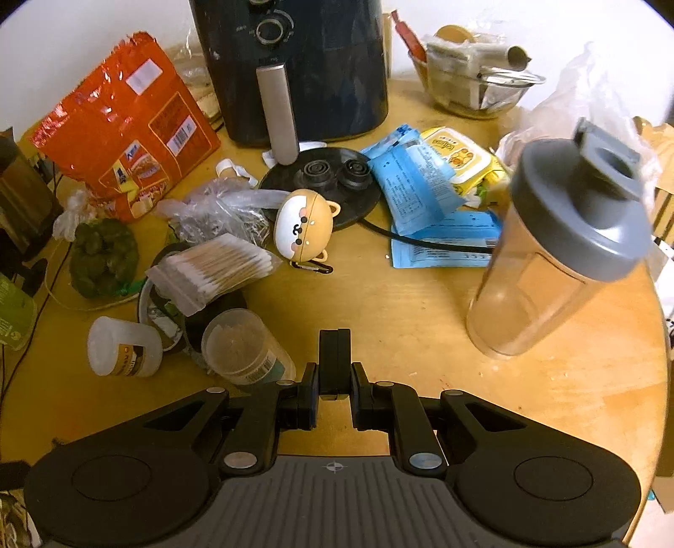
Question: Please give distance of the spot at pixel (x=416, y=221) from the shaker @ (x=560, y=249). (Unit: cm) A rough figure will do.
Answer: 19 centimetres.

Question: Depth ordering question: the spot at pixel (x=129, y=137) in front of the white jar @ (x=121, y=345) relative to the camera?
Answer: No.

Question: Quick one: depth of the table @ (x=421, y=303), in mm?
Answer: 282 millimetres.

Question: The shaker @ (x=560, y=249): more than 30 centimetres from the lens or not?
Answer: No.

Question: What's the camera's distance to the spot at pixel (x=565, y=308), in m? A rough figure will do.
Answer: 0.16 metres.

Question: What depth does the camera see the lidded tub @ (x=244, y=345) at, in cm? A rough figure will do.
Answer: 20 centimetres.

